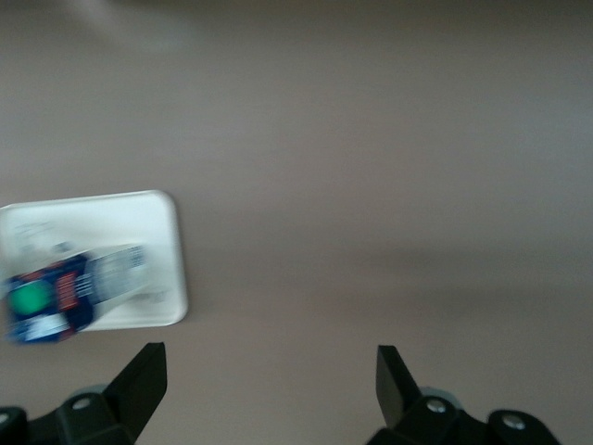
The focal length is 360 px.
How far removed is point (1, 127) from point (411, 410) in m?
0.739

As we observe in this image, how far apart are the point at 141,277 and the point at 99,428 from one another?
0.528 meters

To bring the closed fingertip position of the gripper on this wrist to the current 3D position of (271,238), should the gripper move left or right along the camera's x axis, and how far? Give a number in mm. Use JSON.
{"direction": "left", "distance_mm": 32}

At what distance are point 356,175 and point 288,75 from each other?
0.179 metres

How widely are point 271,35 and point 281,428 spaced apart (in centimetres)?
62.5

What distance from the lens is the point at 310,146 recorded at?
53.8 centimetres

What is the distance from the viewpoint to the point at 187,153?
1.831 feet

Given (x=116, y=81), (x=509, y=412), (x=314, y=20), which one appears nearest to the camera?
(x=509, y=412)

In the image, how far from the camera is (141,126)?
1.837ft

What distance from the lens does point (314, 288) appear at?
1.850ft

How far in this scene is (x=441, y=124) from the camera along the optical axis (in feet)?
1.692

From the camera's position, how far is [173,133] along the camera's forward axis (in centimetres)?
55.6

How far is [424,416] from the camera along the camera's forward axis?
10.0 cm

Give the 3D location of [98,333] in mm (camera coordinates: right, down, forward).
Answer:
(-344, 188, 611)

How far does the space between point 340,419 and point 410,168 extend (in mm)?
419

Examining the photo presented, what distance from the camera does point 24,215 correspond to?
59.7 centimetres

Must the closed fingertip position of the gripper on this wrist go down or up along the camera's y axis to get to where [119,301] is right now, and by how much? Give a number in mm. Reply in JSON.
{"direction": "down", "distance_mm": 53}

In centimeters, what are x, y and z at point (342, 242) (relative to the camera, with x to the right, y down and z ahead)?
(6.7, 2.8, 55.1)

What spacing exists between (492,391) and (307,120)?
508mm

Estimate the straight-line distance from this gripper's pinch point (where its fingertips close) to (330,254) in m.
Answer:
0.396

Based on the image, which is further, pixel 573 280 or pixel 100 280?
pixel 573 280

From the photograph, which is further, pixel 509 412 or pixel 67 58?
pixel 67 58

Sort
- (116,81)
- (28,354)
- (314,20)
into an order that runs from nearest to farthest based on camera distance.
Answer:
(314,20) < (116,81) < (28,354)

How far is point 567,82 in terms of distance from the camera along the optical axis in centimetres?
49.3

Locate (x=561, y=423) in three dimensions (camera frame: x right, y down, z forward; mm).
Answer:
(407, 308, 550)

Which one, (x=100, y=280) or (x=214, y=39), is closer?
(x=100, y=280)

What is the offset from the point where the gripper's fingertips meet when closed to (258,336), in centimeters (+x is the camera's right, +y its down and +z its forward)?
(-5.4, 12.4, 41.9)
